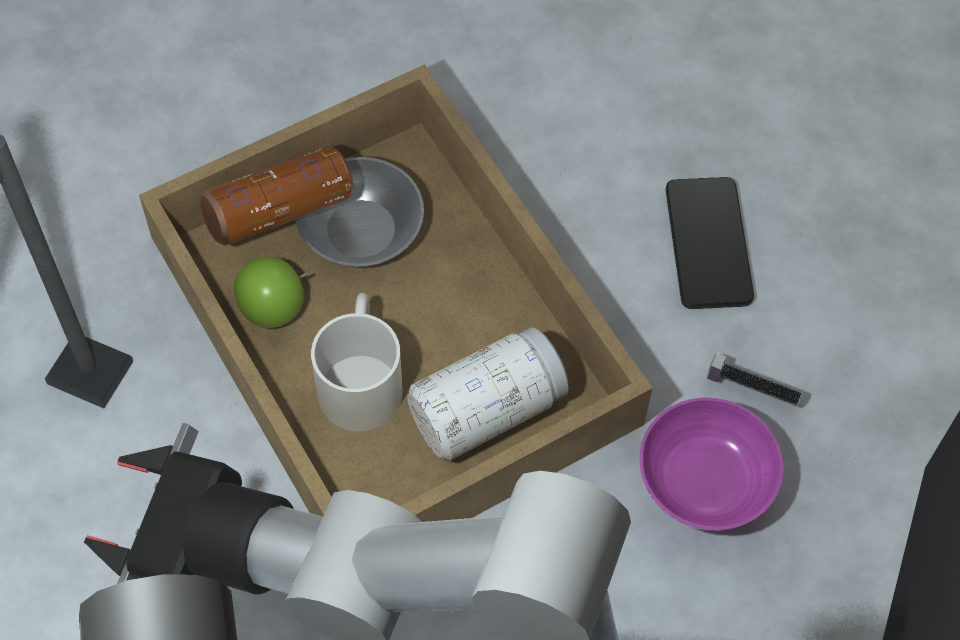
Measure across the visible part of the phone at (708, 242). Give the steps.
Actual size ≈ 6.9 cm
Endpoints: (674, 247), (744, 238)
Size in pixels = √((744 − 674)² + (247 − 238)²) = 71 px
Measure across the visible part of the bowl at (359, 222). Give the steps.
Actual size ≈ 11.1 cm
Endpoints: (329, 260), (402, 171)
Size in pixels = √((402 − 329)² + (260 − 171)²) = 115 px
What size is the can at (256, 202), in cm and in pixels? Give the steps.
Actual size ≈ 14.0 cm
Endpoints: (205, 221), (349, 169)
Size in pixels = √((349 − 205)² + (221 − 169)²) = 153 px
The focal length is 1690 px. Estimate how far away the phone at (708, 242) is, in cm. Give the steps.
Distance from the camera = focal length × actual size / size in pixels = 1690 × 6.9 / 71 = 164.2 cm
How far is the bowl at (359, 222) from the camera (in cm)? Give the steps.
Distance from the camera = focal length × actual size / size in pixels = 1690 × 11.1 / 115 = 163.1 cm
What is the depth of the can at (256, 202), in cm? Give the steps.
Distance from the camera = focal length × actual size / size in pixels = 1690 × 14.0 / 153 = 154.6 cm
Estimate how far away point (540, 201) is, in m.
1.640
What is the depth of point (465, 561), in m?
1.002
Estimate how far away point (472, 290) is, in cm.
158.8
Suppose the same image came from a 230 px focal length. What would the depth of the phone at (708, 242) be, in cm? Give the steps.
Distance from the camera = focal length × actual size / size in pixels = 230 × 6.9 / 71 = 22.4 cm
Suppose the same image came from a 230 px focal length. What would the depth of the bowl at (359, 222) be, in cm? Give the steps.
Distance from the camera = focal length × actual size / size in pixels = 230 × 11.1 / 115 = 22.2 cm
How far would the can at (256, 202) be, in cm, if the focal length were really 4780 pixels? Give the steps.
Distance from the camera = focal length × actual size / size in pixels = 4780 × 14.0 / 153 = 437.4 cm
